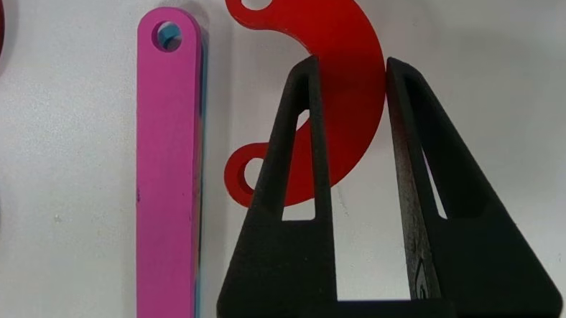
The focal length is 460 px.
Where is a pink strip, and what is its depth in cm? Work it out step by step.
Location: (169, 182)
Edge pixels: (135, 175), (199, 176)
Span in pixels = √((199 − 135)² + (176 − 175)²) = 64 px
Real span ≈ 2.2 cm
Depth = focal length × real span ÷ span in pixels = 460 × 2.2 ÷ 64 = 15.8 cm
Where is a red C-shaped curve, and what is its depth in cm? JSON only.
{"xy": [327, 24], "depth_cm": 13.5}
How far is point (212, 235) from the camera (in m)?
0.166
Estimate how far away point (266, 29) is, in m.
0.146
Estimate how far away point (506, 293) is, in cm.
6.7
